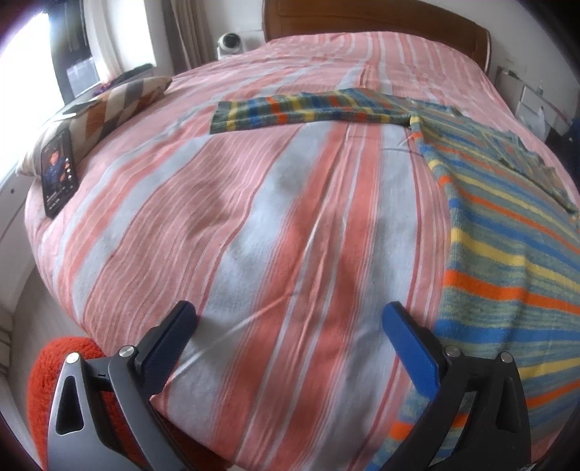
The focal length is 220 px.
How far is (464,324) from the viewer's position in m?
0.080

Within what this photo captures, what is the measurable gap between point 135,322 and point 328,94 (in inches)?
13.28

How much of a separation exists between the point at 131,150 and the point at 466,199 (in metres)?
0.341

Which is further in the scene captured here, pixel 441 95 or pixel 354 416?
pixel 441 95

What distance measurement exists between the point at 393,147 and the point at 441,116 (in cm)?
20.4

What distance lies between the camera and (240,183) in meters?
0.150

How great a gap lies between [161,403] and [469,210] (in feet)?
0.734

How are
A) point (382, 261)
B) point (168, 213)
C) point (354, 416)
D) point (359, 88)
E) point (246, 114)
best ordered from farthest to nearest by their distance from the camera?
point (359, 88)
point (246, 114)
point (168, 213)
point (382, 261)
point (354, 416)

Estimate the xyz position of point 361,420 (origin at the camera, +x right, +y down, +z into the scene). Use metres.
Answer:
(0.033, 0.082, 0.073)

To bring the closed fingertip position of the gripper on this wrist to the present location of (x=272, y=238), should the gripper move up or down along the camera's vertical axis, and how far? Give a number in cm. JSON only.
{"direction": "up", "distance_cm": 3.5}

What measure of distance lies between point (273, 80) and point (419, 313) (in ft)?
1.394

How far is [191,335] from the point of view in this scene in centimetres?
9.1

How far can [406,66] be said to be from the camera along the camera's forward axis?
0.680 metres

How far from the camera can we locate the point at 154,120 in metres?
0.268

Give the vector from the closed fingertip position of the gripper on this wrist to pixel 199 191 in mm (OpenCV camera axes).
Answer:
(-63, -69, 17)

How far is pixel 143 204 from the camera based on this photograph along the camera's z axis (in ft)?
0.465

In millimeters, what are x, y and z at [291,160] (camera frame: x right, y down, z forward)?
(3, -60, 162)

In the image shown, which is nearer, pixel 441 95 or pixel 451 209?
pixel 451 209

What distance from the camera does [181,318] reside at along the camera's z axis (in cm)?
8.5

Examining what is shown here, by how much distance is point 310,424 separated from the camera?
7.5 centimetres

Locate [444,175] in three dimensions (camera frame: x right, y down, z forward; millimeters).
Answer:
(121, -49, 136)

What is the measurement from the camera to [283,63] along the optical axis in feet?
1.635

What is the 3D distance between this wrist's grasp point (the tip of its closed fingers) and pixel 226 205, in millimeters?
69

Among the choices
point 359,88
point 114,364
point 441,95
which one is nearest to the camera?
point 114,364

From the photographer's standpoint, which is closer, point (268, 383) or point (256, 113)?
point (268, 383)

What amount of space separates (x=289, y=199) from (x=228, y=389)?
11.2cm

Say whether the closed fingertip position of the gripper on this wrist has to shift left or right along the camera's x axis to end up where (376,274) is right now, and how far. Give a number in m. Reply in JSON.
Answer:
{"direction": "right", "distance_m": 0.044}
